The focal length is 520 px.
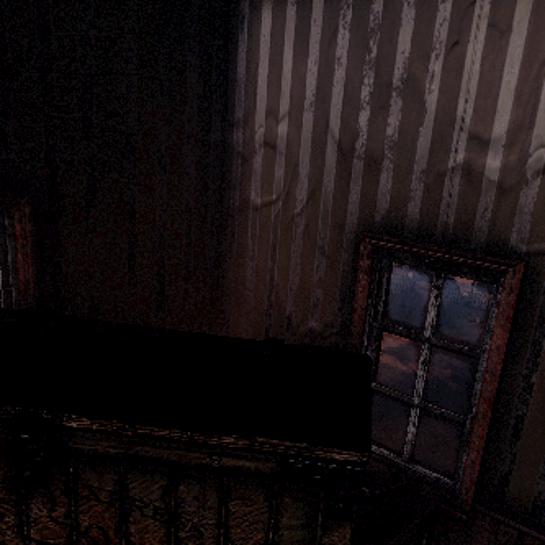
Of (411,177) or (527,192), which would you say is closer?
(527,192)

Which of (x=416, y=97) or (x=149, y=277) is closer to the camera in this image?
(x=416, y=97)

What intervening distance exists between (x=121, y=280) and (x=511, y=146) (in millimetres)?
2611

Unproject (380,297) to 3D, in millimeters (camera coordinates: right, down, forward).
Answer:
(697, 161, 3304)

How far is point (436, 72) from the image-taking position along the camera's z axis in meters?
2.97

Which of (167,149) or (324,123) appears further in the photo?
(167,149)

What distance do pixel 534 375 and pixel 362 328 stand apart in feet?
3.67

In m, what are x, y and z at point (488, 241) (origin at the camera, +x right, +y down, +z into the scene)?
(1.18, -0.17, 2.77)

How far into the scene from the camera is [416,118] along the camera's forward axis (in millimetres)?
3065

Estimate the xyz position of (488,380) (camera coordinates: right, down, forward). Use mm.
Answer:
(1195, 592, 2700)

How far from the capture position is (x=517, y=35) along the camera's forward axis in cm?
264

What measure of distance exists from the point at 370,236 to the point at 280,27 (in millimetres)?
1550

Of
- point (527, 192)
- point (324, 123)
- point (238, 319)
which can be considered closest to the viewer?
point (527, 192)

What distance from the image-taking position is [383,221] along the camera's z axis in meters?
3.25

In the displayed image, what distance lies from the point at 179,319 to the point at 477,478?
2491mm

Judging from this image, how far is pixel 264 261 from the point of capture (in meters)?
4.03

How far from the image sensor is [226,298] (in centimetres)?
436

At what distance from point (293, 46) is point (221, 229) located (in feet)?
4.60

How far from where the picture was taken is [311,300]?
12.2 feet

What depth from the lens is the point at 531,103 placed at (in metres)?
2.60

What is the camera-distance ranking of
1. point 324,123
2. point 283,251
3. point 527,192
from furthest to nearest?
point 283,251
point 324,123
point 527,192

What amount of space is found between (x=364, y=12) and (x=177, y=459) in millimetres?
2789

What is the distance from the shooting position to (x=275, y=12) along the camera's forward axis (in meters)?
3.79
